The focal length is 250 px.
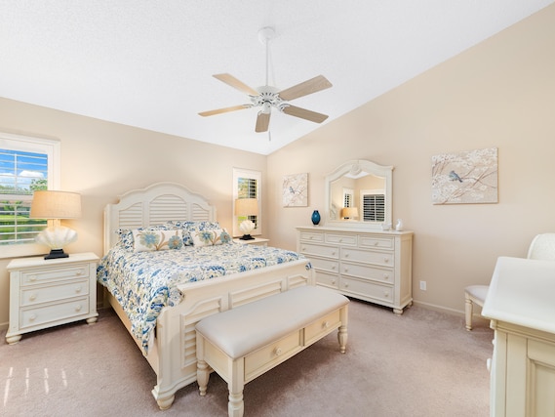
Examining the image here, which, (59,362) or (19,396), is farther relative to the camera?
(59,362)

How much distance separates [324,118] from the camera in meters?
2.61

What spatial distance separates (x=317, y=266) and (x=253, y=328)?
241cm

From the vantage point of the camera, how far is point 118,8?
1909 millimetres

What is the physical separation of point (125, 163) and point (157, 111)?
2.80 feet

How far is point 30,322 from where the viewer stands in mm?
2450

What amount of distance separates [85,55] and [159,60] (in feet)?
2.03

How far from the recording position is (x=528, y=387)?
0.67 meters

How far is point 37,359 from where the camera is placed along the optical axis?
2.13m

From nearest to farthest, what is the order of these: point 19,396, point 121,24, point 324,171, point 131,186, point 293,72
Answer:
point 19,396
point 121,24
point 293,72
point 131,186
point 324,171

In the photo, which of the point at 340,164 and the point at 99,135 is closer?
the point at 99,135

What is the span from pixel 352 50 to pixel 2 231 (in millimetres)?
4218

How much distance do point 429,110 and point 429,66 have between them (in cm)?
53

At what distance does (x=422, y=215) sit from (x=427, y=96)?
152 cm

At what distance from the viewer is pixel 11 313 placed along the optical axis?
237 centimetres

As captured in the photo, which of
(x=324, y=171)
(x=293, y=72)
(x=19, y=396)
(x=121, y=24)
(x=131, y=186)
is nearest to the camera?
(x=19, y=396)

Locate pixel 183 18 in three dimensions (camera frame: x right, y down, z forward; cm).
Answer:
(-77, -156, 208)

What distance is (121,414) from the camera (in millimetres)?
1598

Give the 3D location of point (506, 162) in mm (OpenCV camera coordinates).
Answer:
(2461, -491, 2774)

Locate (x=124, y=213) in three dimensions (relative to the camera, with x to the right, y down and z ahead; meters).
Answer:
(-2.06, 0.07, 3.38)

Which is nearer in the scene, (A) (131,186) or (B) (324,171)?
(A) (131,186)

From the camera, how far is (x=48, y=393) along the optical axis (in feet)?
5.81

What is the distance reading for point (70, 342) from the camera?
2.43m
